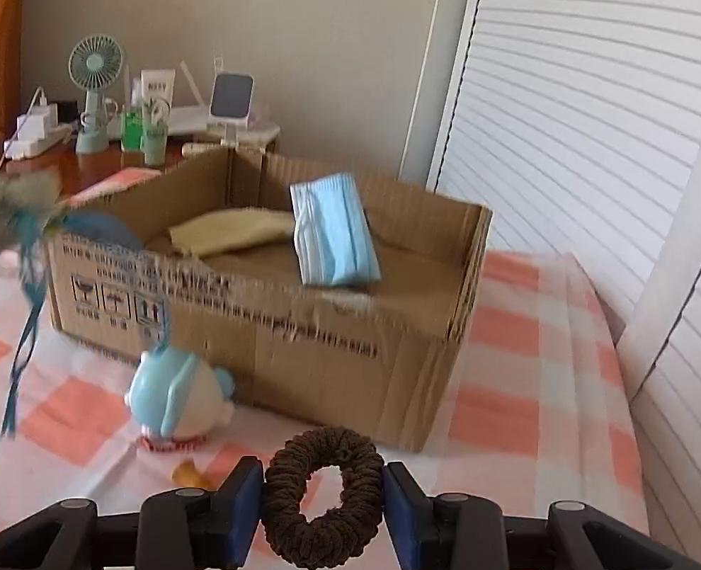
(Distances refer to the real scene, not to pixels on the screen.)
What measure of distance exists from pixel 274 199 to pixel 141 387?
0.29m

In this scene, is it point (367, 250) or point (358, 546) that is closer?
point (358, 546)

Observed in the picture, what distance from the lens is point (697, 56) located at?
0.38m

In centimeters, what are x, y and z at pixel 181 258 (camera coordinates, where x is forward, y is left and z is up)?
(39.6, 13.1, 2.3)

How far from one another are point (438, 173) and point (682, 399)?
2.639 ft

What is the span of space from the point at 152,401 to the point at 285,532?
14.0 cm

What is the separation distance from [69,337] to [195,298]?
0.12 meters

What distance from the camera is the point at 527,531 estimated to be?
0.09m

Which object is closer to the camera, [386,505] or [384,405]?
[386,505]

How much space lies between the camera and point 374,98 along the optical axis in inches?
42.22

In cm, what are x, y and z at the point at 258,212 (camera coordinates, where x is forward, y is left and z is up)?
(44.6, 7.8, 6.3)

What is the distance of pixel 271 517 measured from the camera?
4.98 inches

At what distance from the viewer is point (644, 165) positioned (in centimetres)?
46.8

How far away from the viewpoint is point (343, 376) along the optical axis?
0.855 ft

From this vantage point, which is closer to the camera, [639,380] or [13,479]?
[13,479]

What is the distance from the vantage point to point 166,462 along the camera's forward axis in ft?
0.80

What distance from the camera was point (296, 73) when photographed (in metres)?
1.02

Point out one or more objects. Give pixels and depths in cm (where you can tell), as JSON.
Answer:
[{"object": "beige cloth", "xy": [229, 233], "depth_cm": 41.5}, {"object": "blue face mask", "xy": [335, 240], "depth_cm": 38.9}, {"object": "checked tablecloth", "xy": [512, 424], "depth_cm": 30.9}, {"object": "brown hair scrunchie", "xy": [322, 516]}, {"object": "box", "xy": [342, 325], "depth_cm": 24.9}, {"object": "wooden side table", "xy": [91, 168], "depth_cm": 75.9}]
